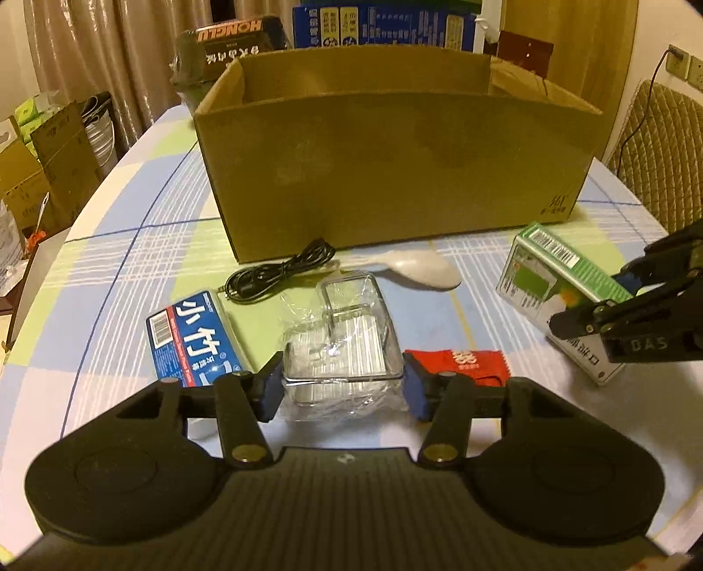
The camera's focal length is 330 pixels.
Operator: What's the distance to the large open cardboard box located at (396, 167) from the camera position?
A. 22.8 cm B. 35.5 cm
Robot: A. 22.8 cm
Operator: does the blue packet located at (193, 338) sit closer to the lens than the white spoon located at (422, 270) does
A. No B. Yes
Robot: B. Yes
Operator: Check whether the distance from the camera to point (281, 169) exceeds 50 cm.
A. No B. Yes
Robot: A. No
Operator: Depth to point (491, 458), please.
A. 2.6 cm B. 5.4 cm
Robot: B. 5.4 cm
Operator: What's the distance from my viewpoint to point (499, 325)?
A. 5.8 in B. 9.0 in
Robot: B. 9.0 in
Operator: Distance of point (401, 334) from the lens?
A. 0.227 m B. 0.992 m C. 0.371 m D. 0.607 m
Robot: A. 0.227 m
